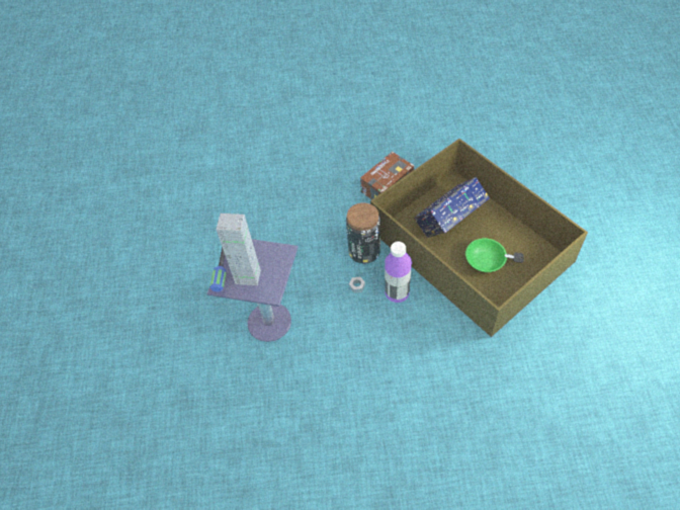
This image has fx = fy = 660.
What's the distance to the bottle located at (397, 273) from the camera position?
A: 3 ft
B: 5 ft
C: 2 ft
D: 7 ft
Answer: B
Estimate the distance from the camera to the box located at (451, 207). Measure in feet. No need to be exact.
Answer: 5 ft.
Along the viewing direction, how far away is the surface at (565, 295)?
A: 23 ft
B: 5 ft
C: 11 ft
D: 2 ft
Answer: B
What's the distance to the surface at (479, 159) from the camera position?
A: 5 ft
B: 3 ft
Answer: A
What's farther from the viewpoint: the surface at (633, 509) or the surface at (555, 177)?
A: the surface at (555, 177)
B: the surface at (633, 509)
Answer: A
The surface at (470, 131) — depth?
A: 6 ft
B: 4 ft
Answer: A
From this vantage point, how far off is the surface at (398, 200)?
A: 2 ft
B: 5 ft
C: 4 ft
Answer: B
